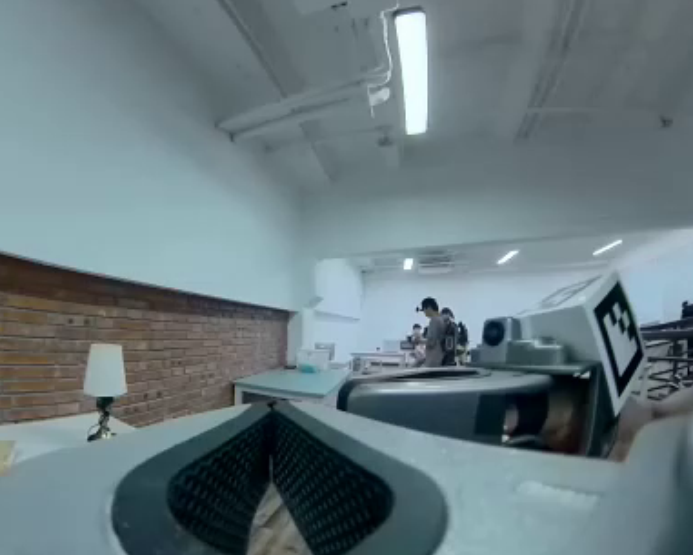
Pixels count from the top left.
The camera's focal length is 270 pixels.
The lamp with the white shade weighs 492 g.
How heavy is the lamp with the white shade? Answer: The lamp with the white shade weighs 492 g.
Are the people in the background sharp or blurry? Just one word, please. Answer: Blurry
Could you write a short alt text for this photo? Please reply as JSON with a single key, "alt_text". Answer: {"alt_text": "Wide-angle view from a gripper in a white-walled room with a brick lower wall, a small table lamp, and people in the background"}
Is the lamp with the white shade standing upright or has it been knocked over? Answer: Standing upright
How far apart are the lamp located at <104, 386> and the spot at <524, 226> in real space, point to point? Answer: 3.86 m
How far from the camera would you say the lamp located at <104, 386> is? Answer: 0.65 m
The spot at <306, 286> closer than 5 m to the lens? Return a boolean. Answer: True
